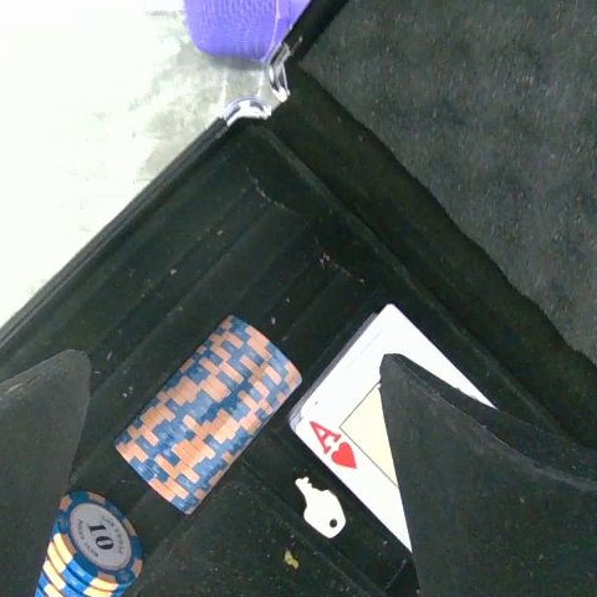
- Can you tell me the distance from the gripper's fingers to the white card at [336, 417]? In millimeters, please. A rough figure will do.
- approximately 92 mm
